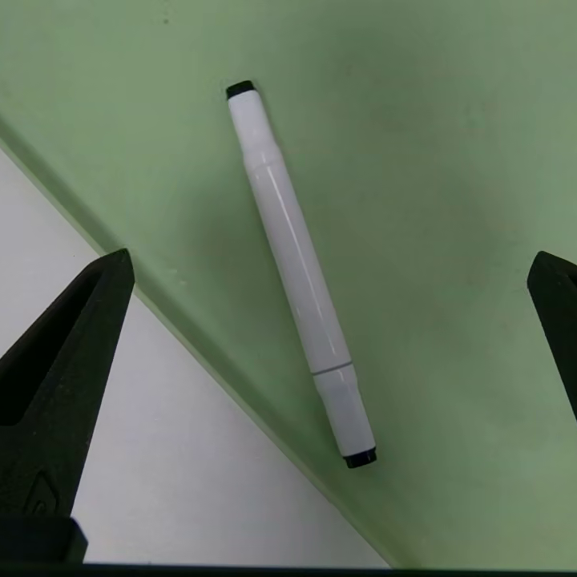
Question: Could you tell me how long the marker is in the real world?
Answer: 15.3 cm end to end.

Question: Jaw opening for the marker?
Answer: roughly 1.6 cm

